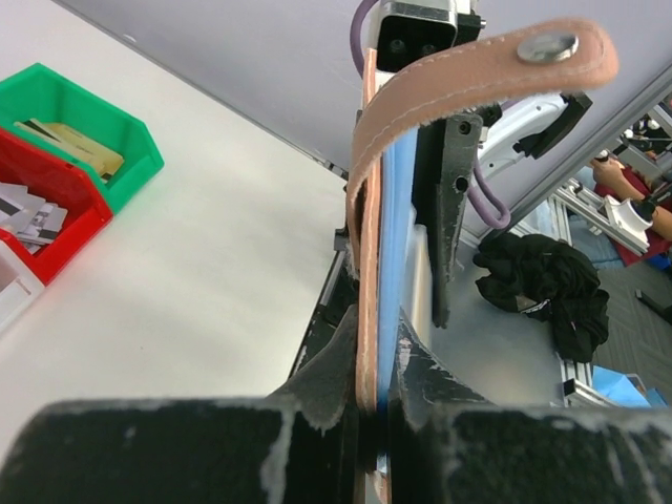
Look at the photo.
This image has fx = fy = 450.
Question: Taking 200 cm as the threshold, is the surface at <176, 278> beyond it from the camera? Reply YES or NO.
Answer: NO

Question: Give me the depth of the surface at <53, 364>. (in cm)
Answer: 49.1 cm

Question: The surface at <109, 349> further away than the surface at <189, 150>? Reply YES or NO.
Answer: NO

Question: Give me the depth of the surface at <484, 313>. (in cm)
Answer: 84.8 cm

